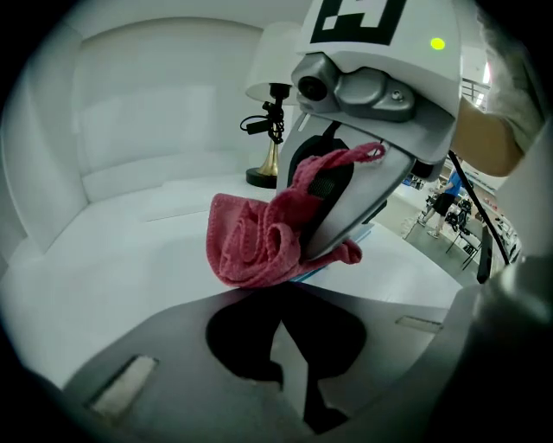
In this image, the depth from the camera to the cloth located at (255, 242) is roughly 9.6 cm.
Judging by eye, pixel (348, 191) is 8.1 cm from the camera.
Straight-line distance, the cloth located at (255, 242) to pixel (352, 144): 10.3 cm.
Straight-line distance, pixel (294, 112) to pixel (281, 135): 19.3 cm.
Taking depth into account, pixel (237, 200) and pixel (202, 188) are 21.2 cm apart.
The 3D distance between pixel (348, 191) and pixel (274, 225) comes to 5.6 cm.
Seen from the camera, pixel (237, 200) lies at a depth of 10.4 cm.
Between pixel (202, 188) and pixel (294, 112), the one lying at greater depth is pixel (294, 112).
